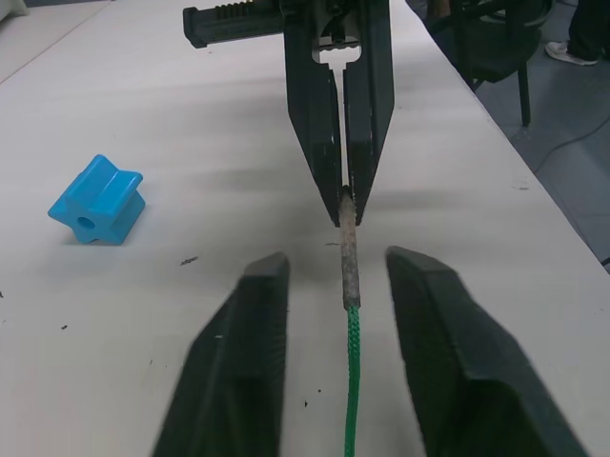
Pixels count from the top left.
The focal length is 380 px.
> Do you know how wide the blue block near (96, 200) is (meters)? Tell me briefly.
roughly 0.039m
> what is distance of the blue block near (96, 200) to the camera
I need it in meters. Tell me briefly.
Roughly 0.160m.
